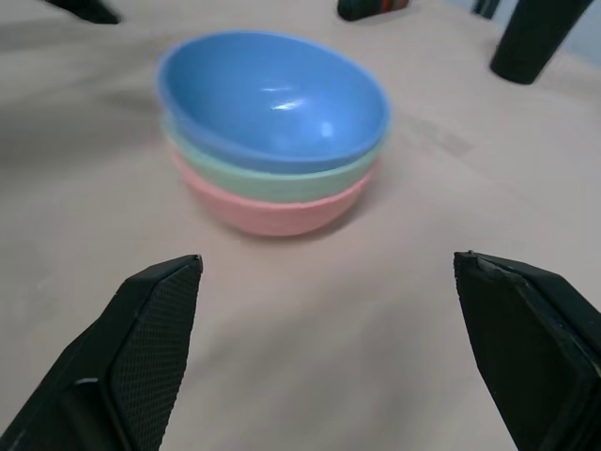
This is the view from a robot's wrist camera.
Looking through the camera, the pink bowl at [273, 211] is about 8.3 inches away.
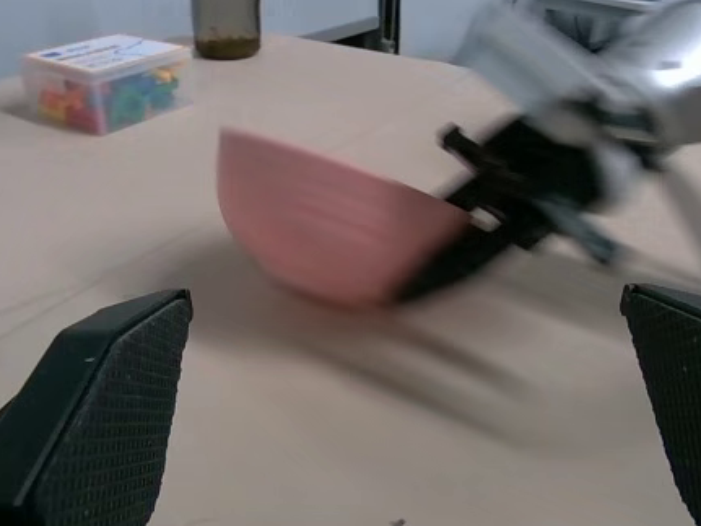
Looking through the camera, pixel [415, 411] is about 10.6 inches away.
